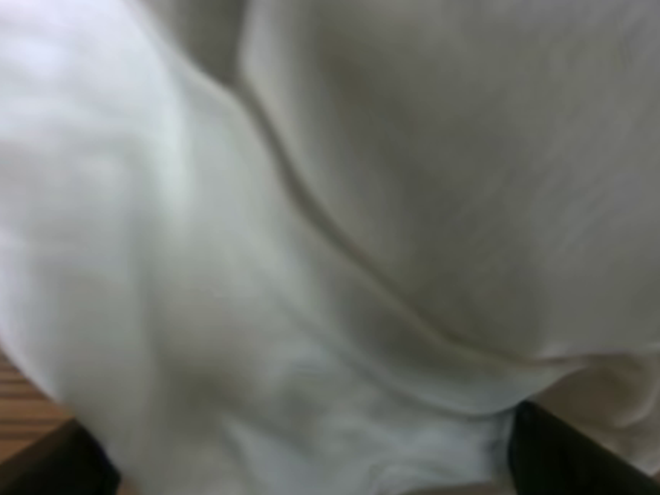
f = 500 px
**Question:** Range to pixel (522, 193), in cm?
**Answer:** 11.6 cm

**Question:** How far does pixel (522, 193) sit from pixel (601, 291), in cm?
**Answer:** 4.0 cm

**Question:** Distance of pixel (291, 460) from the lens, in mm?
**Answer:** 139 mm

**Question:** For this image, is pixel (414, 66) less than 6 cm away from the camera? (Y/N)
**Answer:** N

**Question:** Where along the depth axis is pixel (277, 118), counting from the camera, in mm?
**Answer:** 96 mm

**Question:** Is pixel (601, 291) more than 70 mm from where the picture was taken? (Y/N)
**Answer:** Y

